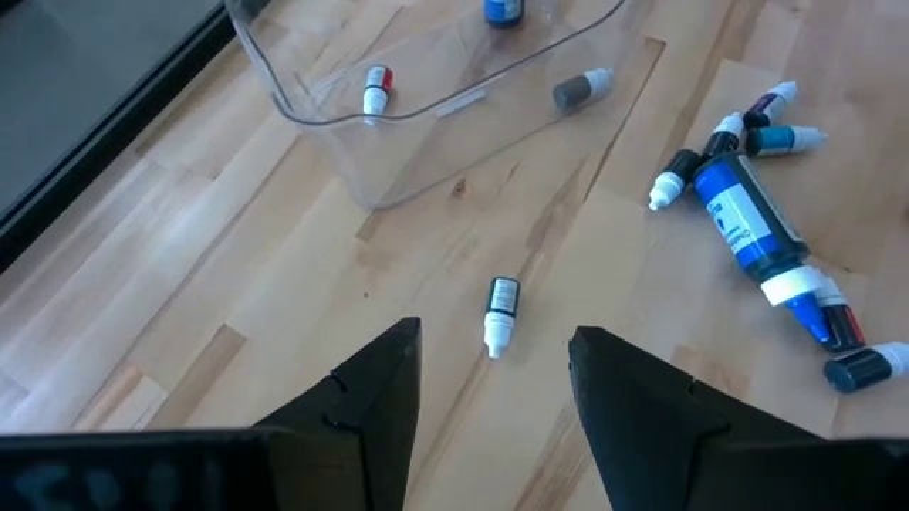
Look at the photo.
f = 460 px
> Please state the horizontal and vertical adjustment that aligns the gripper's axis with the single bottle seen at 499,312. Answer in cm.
Right 1 cm, then down 7 cm
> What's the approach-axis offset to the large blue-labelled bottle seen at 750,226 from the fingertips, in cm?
16 cm
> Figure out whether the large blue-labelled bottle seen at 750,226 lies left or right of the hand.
Right
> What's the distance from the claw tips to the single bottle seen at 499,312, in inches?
7 in
